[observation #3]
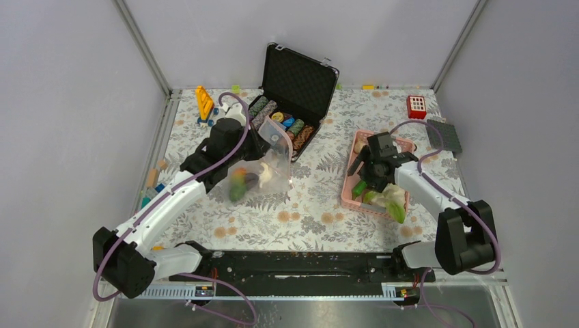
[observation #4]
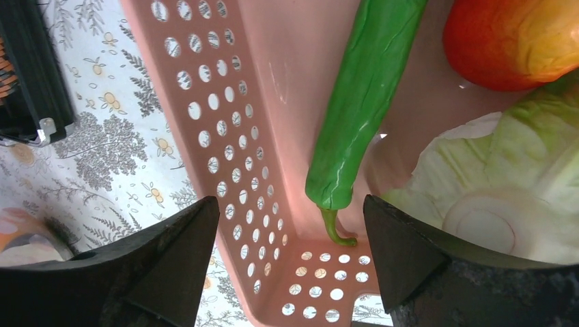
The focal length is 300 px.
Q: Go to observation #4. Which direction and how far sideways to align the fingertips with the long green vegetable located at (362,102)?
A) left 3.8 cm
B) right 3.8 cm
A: B
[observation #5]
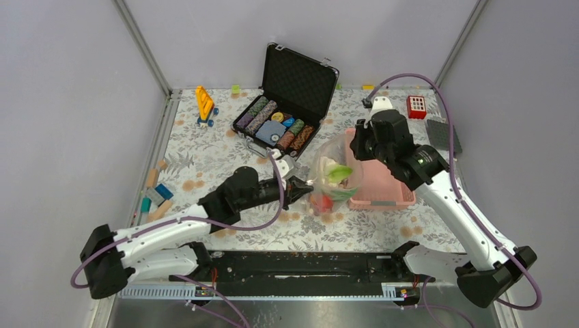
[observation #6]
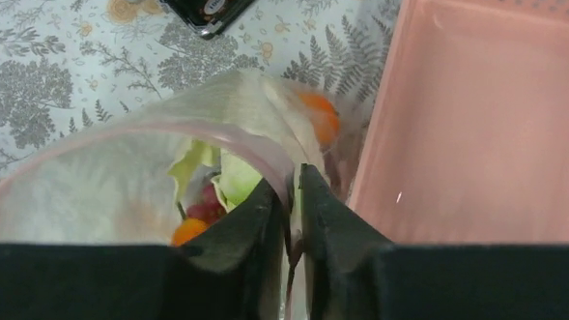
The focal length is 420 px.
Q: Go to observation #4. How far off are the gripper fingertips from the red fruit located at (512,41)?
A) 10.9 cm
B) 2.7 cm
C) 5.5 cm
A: A
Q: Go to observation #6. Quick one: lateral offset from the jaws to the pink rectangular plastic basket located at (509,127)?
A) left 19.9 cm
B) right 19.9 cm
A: B
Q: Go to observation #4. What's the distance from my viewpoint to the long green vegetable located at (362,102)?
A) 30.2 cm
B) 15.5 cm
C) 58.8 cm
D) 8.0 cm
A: B
